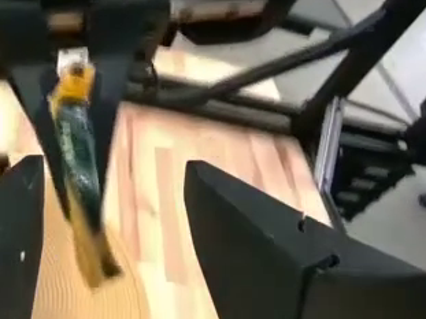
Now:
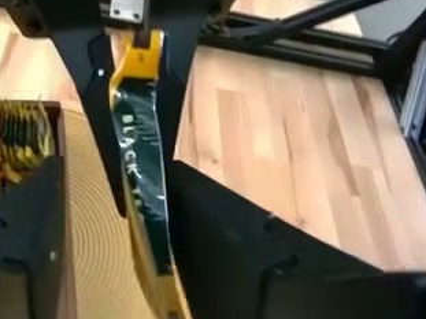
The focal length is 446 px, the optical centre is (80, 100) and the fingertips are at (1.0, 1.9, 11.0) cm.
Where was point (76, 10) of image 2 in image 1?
[31, 50]
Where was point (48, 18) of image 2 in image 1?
[8, 58]
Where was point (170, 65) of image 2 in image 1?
[104, 96]
